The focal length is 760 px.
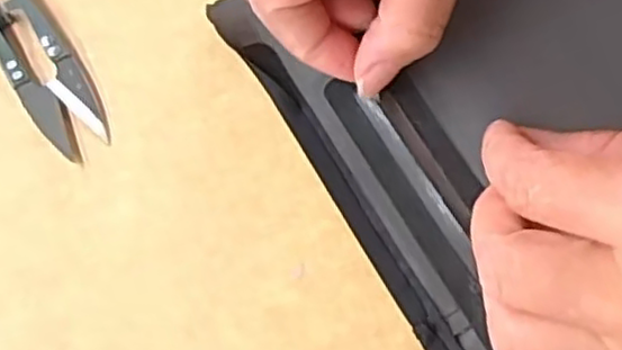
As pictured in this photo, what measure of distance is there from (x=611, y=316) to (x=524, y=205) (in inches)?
1.48

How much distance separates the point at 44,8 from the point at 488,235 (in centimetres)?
18.8

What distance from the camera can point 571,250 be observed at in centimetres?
19.7

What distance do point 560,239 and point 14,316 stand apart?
0.583ft

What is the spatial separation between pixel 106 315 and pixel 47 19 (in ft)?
0.367

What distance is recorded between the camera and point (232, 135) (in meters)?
0.275

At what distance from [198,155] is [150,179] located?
0.018m

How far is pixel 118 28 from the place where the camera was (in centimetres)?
29.1

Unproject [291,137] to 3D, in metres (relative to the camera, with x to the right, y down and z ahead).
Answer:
(-0.006, -0.013, 0.269)

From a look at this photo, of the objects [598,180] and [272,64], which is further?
[272,64]

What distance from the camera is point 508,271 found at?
0.200 metres

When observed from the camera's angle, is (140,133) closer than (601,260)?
No

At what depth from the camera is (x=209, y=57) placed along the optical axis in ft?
0.929

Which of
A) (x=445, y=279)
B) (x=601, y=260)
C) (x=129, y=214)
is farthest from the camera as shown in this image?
(x=129, y=214)

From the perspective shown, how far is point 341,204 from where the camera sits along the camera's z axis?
25.9cm

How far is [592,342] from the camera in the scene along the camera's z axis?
198mm

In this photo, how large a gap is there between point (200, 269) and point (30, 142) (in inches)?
3.09

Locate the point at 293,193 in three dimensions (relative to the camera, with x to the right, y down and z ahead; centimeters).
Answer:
(-0.6, 0.6, 26.3)

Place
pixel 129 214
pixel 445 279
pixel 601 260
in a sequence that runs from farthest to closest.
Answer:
pixel 129 214
pixel 445 279
pixel 601 260

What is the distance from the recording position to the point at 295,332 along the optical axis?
0.818 ft

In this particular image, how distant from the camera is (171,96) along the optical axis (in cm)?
28.2

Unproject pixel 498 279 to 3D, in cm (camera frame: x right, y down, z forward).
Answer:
(5.1, 2.8, 20.3)
